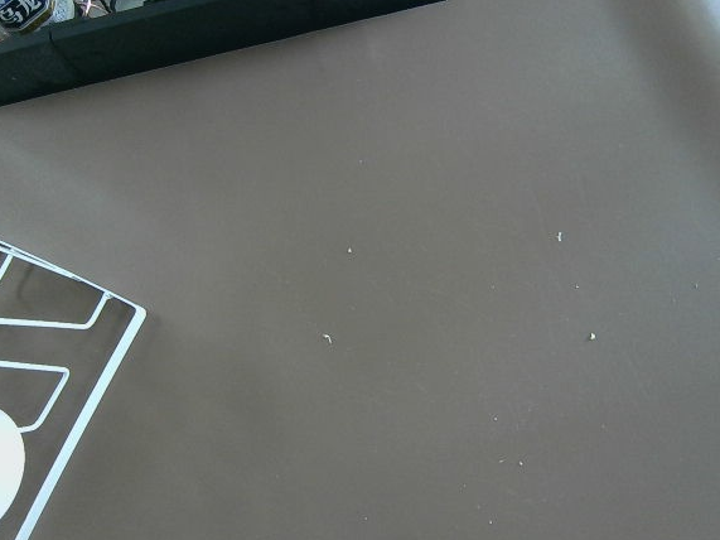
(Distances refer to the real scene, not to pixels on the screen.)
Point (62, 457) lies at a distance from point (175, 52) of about 29.8 centimeters.
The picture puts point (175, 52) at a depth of 44.0 centimeters.
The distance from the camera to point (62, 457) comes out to 38.6 centimeters.
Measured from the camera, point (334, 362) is 39.6 centimeters away.
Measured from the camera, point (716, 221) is 40.9 centimeters away.
